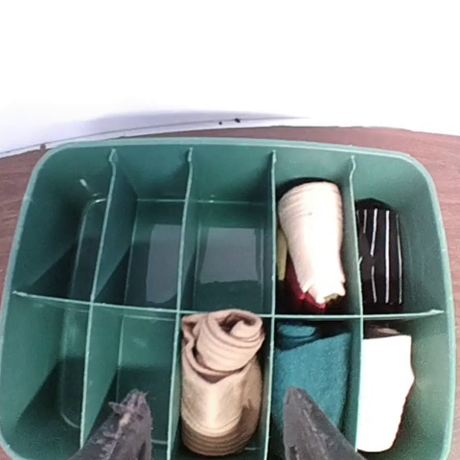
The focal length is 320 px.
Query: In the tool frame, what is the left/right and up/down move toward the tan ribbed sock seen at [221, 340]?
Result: 0.3 centimeters to the right and 4.5 centimeters down
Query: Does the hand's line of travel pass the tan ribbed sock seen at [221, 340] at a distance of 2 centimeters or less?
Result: nope
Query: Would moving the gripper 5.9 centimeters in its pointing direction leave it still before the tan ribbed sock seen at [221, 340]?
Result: yep
